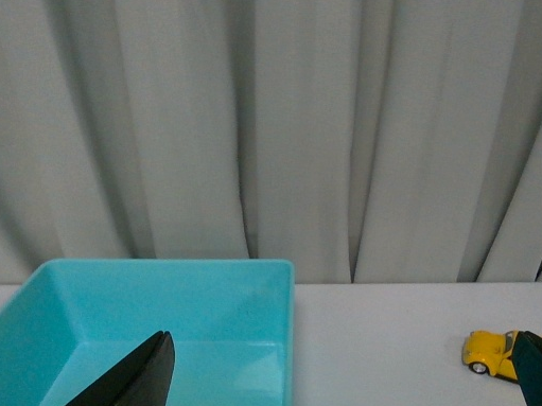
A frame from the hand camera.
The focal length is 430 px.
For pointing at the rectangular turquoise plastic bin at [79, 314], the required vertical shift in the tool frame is down.
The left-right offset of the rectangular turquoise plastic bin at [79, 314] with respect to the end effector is 9.2 inches to the left.
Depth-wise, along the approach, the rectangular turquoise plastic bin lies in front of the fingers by 10.3 inches.
